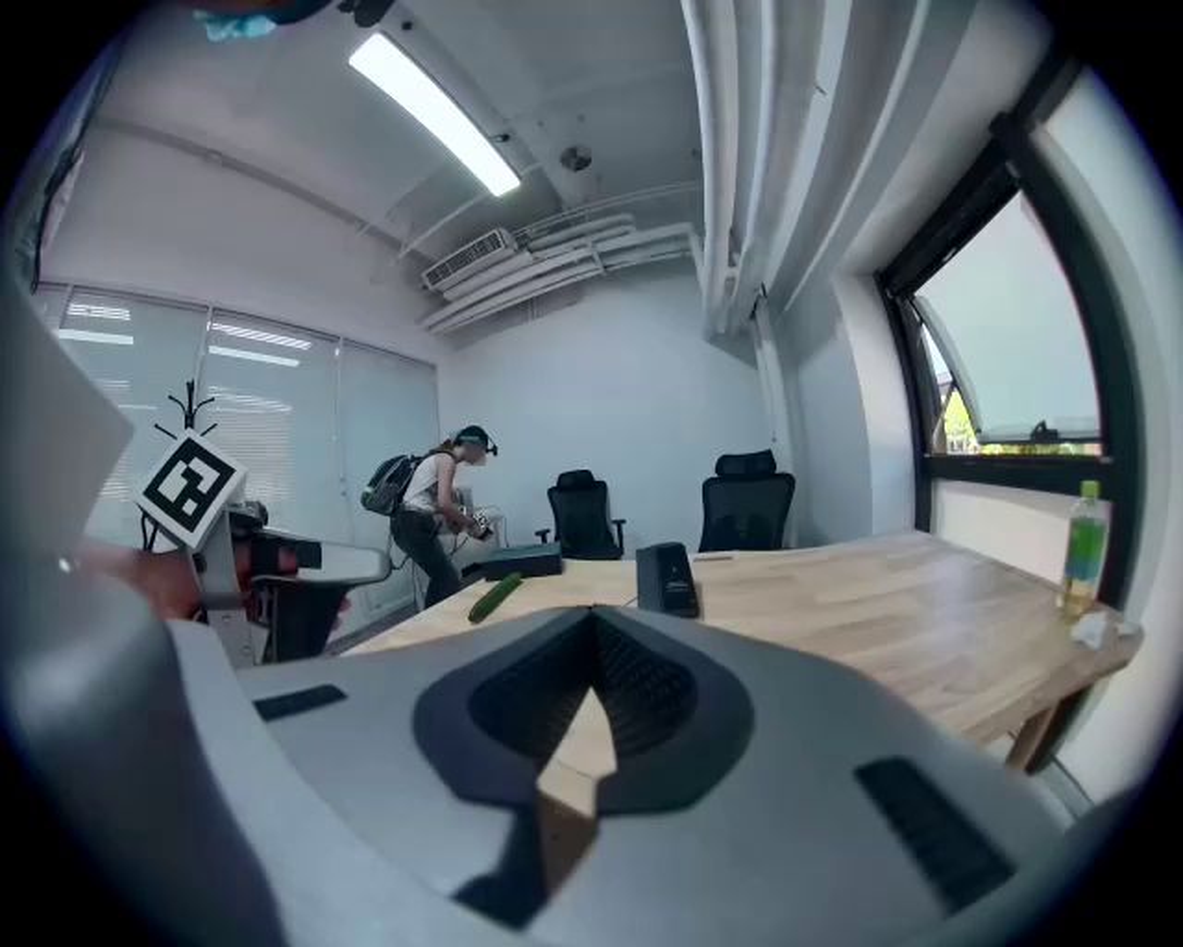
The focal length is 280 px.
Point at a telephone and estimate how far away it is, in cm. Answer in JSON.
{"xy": [664, 578], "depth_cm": 53.4}
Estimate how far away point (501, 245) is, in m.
1.680
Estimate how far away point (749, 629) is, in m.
0.385
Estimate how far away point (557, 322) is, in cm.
234.7
